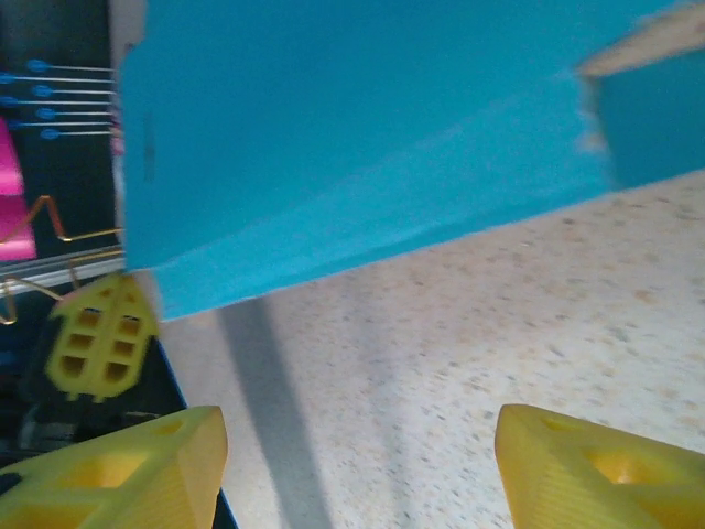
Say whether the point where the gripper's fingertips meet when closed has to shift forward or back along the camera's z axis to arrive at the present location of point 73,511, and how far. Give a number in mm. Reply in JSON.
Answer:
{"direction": "back", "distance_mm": 34}

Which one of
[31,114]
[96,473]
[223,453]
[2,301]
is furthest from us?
[2,301]

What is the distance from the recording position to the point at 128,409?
0.692ft

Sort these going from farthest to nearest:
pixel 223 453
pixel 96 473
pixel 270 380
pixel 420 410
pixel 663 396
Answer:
pixel 270 380
pixel 420 410
pixel 663 396
pixel 223 453
pixel 96 473

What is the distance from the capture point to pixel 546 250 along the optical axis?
16.4cm

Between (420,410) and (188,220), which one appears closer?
(188,220)

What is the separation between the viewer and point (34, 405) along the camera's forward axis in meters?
0.19

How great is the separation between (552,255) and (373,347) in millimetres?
133

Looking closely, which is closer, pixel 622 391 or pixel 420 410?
pixel 622 391

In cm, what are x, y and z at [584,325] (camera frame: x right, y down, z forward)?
(8.5, 2.1, 15.9)

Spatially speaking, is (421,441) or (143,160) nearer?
(143,160)

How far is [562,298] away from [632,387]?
0.126 feet

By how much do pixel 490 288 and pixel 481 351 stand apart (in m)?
0.03

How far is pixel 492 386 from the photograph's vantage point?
0.657 feet

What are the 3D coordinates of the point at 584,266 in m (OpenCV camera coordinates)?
(0.083, -0.001, 0.154)

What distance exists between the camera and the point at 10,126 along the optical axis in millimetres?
589

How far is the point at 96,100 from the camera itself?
61.8 centimetres

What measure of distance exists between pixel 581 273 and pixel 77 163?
2.524 ft

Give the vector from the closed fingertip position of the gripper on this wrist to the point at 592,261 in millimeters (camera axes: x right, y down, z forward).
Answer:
(83, -37, 58)

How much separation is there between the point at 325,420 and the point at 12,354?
2.300 ft

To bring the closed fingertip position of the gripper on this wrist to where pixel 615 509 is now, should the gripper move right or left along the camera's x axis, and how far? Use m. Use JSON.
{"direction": "right", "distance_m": 0.032}

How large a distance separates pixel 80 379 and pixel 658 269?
9.43 inches

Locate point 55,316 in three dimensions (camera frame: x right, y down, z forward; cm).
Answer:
(-14.1, 2.3, 20.2)

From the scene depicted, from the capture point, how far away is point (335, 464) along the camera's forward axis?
0.35m

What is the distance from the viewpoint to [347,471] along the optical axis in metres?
0.34

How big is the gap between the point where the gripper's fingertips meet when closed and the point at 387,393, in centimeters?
18.2

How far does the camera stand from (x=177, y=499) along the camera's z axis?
7.2 cm
